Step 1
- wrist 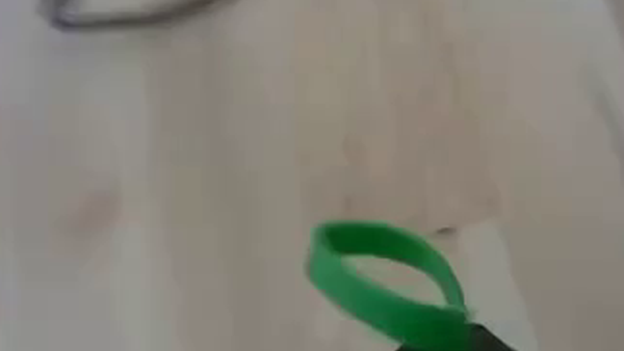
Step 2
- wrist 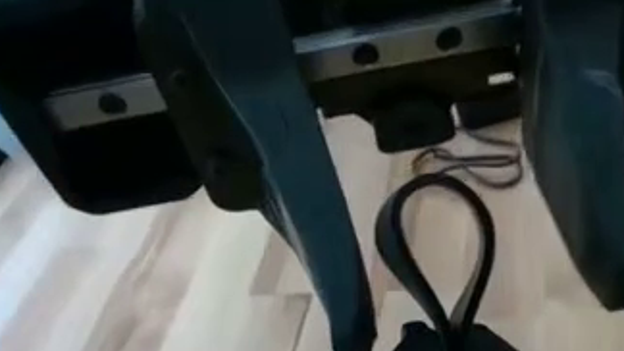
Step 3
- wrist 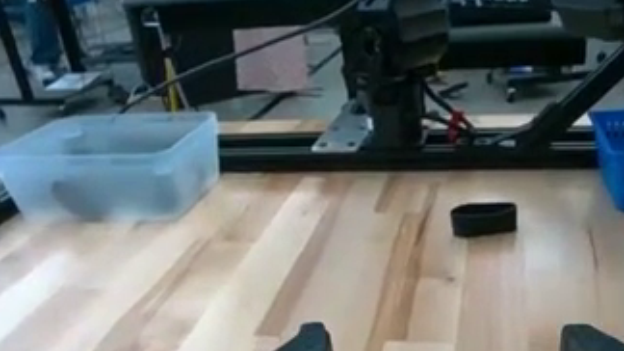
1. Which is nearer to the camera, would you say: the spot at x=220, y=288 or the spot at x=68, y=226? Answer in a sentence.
The spot at x=220, y=288 sits closer.
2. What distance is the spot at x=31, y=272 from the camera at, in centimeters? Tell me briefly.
Approximately 52.7 centimetres.
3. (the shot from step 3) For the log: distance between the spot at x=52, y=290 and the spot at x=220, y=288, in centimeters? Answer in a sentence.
It comes to 13.3 centimetres.
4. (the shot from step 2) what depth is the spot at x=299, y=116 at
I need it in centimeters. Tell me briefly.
Approximately 11.8 centimetres.
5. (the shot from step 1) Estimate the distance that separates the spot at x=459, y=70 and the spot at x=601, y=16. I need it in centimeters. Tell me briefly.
4.0 centimetres or so.
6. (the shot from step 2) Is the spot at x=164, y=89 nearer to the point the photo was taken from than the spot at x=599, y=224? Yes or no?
no
